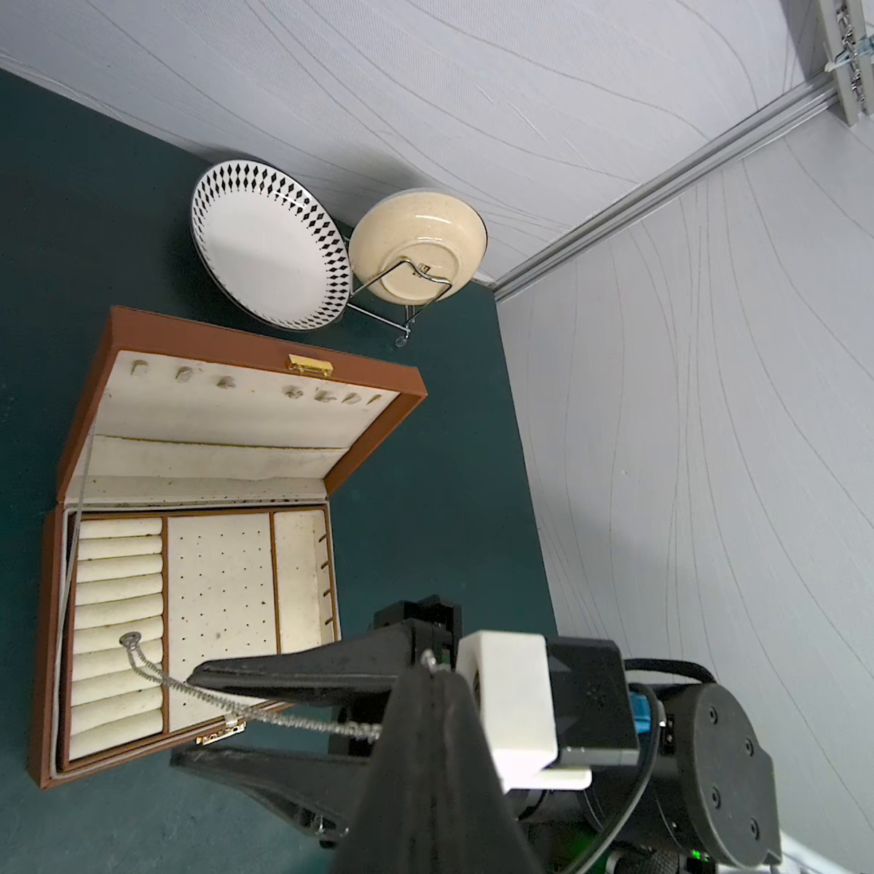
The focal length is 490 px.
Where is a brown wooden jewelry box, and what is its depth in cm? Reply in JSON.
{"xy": [226, 426], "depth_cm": 38.0}
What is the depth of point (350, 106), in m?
0.57
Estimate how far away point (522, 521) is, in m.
0.82
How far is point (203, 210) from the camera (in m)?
0.54
